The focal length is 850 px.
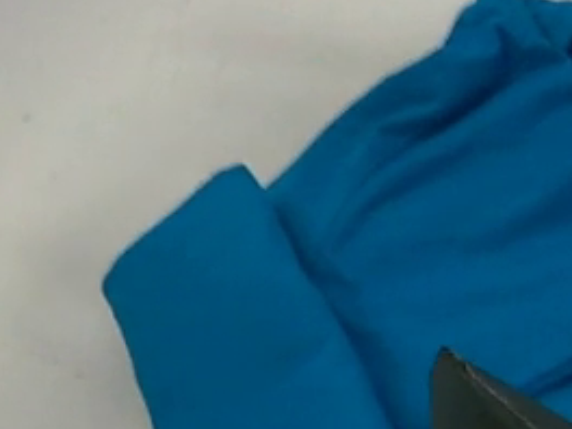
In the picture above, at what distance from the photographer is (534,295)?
0.368 metres

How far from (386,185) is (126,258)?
0.140 meters

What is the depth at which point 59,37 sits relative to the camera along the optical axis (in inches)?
26.40

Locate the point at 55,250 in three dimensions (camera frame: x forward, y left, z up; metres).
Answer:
(0.535, 0.148, -0.023)

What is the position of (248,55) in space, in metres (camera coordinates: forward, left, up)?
(0.557, 0.025, 0.102)

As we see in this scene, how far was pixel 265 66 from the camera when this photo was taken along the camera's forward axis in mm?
544

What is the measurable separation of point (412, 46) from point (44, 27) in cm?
33.6

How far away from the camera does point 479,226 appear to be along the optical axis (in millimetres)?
400

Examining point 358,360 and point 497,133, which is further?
point 497,133

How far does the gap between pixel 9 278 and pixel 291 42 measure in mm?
235

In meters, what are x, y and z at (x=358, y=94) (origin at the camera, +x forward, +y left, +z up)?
(0.496, -0.040, 0.068)

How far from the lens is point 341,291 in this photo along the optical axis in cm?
40.5

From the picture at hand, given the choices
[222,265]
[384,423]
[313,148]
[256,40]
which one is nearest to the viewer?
[384,423]

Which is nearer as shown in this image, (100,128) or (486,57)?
(486,57)

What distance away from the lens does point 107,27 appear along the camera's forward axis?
64.9cm

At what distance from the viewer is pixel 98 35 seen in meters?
0.648

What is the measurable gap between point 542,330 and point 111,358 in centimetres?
23.1

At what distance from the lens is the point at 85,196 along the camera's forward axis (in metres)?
0.550

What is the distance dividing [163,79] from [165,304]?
0.699 feet

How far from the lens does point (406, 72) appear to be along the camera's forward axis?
450 mm

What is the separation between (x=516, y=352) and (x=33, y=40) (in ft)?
1.601

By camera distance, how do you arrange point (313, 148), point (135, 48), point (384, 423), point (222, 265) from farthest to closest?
point (135, 48), point (313, 148), point (222, 265), point (384, 423)

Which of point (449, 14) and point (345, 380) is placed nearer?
point (345, 380)
